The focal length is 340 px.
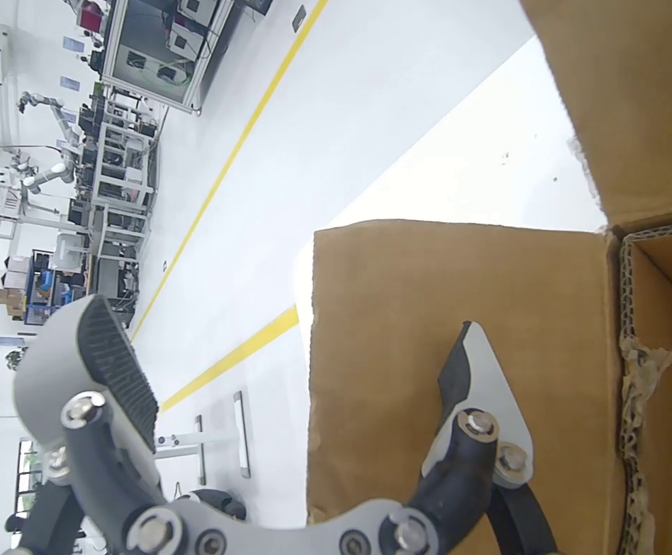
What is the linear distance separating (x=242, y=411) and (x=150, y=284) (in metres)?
2.795

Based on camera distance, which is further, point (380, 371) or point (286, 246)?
point (286, 246)

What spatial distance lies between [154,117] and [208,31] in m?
2.544

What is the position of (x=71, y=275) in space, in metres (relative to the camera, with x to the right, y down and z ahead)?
(-4.102, -0.073, 4.710)

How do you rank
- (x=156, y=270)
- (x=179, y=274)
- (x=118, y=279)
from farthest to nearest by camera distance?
(x=118, y=279)
(x=156, y=270)
(x=179, y=274)

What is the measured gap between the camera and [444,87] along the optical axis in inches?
46.70

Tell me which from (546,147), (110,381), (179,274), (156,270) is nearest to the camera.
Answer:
(110,381)

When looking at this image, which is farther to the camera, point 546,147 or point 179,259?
point 179,259

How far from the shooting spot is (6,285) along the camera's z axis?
177.76 inches

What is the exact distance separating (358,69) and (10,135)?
6.512 m

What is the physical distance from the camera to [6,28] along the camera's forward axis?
14.111 feet

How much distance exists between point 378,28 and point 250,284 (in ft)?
4.445

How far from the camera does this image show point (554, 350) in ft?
0.454

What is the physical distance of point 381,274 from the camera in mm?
132

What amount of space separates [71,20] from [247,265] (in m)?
5.529

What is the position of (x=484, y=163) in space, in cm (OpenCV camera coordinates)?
(14.8, -11.4, 37.0)

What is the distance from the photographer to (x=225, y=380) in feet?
6.653

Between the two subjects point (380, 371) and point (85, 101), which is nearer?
point (380, 371)

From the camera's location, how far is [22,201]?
14.291ft

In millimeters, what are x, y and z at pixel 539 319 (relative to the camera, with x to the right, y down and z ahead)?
(79, 17, 140)

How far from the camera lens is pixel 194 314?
102.64 inches

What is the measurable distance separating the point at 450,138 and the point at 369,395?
1.193 feet

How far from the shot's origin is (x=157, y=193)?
4.190 metres
